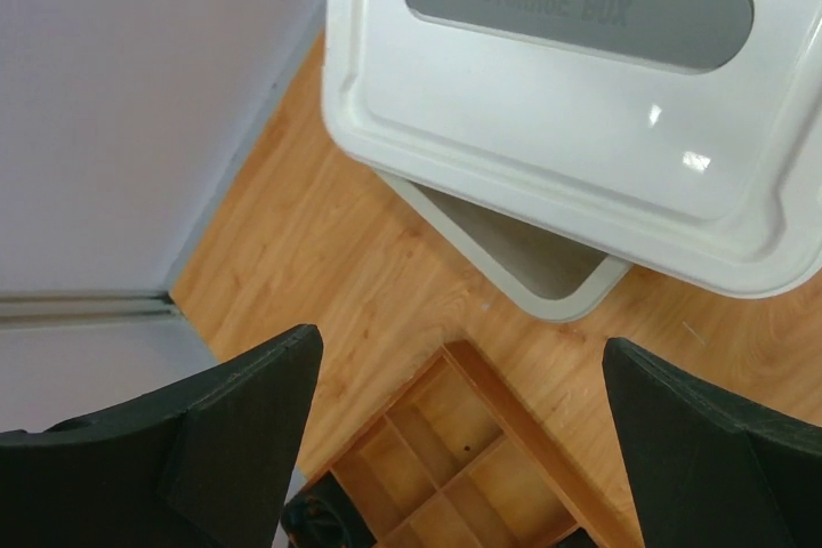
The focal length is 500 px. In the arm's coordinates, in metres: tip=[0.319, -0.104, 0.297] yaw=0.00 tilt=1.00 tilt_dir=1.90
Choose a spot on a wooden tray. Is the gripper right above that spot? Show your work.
Wooden tray: at (473, 458)
Where the gripper would land: (576, 325)
Offset right in the picture ≈ -0.129 m
Offset up in the picture ≈ -0.130 m
Picture right, in the arm's axes = (cos(yaw), sin(yaw)) = (cos(0.00), sin(0.00)) = (1.000, 0.000)
Picture up, in the arm's axes = (-sin(yaw), cos(yaw)) = (0.000, 1.000)
Move = offset right × picture right + offset up × picture up = -0.129 × (1.000, 0.000) + (-0.130) × (0.000, 1.000) = (-0.129, -0.130) m
New position = tip + move = (0.319, -0.104) + (-0.129, -0.130) = (0.190, -0.234) m
Distance to move = √((-0.129)² + (-0.130)²) = 0.183 m
Lined up (within 0.02 m)? 0.183 ≥ 0.02, so no
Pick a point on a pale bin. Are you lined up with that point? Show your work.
Pale bin: at (529, 257)
Where the gripper would land: (576, 325)
Offset right in the picture ≈ -0.045 m
Offset up in the picture ≈ 0.044 m
Picture right, in the arm's axes = (cos(yaw), sin(yaw)) = (cos(0.00), sin(0.00)) = (1.000, 0.000)
Picture up, in the arm's axes = (-sin(yaw), cos(yaw)) = (0.000, 1.000)
Move = offset right × picture right + offset up × picture up = -0.045 × (1.000, 0.000) + 0.044 × (0.000, 1.000) = (-0.045, 0.044) m
New position = tip + move = (0.319, -0.104) + (-0.045, 0.044) = (0.274, -0.060) m
Distance to move = √((-0.045)² + 0.044²) = 0.063 m
Lined up (within 0.02 m)? 0.063 ≥ 0.02, so no
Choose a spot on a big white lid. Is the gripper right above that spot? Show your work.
Big white lid: at (609, 127)
Where the gripper would land: (576, 325)
Offset right in the picture ≈ 0.021 m
Offset up in the picture ≈ 0.104 m
Picture right, in the arm's axes = (cos(yaw), sin(yaw)) = (cos(0.00), sin(0.00)) = (1.000, 0.000)
Picture up, in the arm's axes = (-sin(yaw), cos(yaw)) = (0.000, 1.000)
Move = offset right × picture right + offset up × picture up = 0.021 × (1.000, 0.000) + 0.104 × (0.000, 1.000) = (0.021, 0.104) m
New position = tip + move = (0.319, -0.104) + (0.021, 0.104) = (0.340, 0.000) m
Distance to move = √(0.021² + 0.104²) = 0.106 m
Lined up (within 0.02 m)? 0.106 ≥ 0.02, so no
